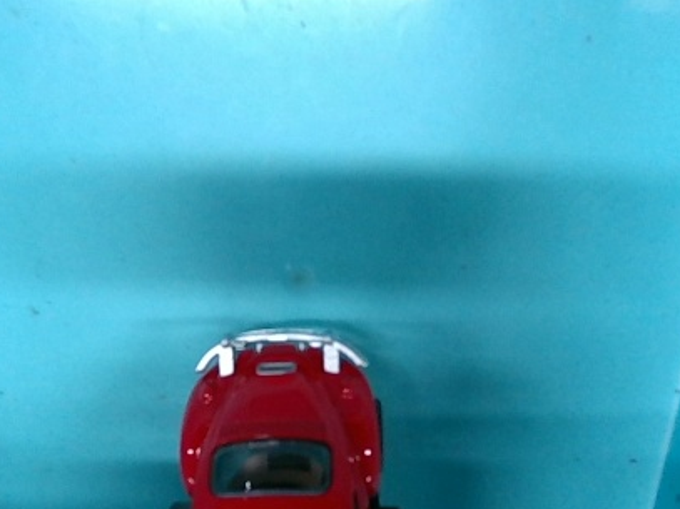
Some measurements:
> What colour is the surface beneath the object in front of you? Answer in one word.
Blue
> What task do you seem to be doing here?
Probably picking up or moving a toy car
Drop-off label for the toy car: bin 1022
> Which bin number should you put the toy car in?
The toy car should go in bin 1022.
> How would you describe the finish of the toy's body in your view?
Smooth, shiny and red
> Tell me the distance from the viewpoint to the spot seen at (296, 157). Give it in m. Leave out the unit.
0.163
